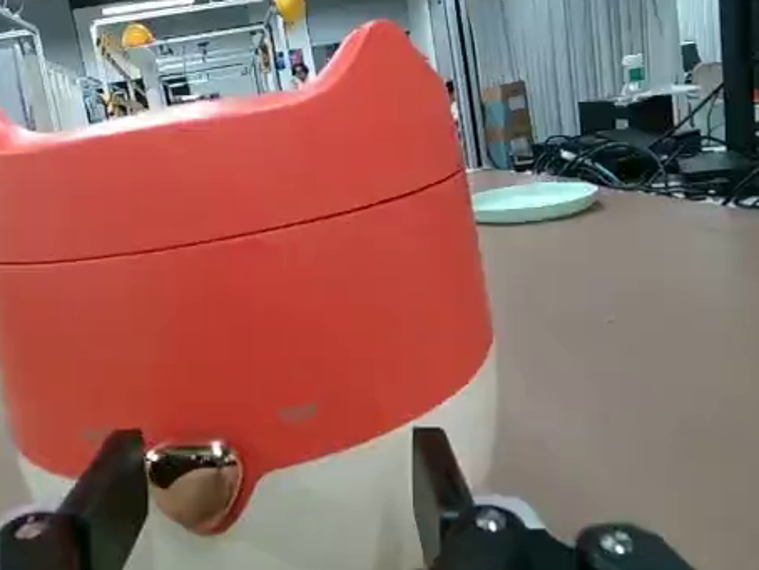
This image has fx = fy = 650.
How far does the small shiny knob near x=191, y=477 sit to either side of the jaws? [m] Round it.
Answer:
Roughly 0.02 m left for the small shiny knob near x=191, y=477.
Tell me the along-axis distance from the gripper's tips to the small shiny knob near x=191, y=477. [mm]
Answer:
The small shiny knob near x=191, y=477: 6 mm.
